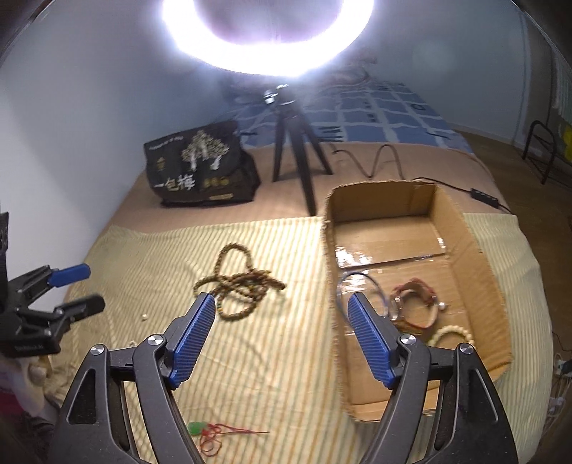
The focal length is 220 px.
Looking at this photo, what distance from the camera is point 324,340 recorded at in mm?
212

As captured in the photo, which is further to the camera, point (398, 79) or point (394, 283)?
point (398, 79)

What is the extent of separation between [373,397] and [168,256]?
1.176 feet

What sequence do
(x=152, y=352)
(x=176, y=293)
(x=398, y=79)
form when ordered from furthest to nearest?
(x=398, y=79)
(x=176, y=293)
(x=152, y=352)

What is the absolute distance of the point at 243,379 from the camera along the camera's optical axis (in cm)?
19.9

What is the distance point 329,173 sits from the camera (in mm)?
409

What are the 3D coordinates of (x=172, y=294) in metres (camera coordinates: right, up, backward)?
(-0.161, -0.085, -0.290)

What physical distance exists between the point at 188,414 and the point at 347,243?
296 millimetres

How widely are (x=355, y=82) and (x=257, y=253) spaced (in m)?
0.969

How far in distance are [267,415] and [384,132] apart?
0.658m

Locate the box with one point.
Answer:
(335, 250)

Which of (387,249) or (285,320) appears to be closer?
(285,320)

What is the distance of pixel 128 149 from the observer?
52.3 centimetres

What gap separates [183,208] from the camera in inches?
16.95

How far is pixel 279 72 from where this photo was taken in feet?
0.749

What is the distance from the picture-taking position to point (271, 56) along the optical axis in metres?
0.210

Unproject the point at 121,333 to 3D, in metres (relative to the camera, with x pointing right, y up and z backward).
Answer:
(-0.254, -0.153, -0.255)

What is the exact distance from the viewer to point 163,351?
6.6 cm
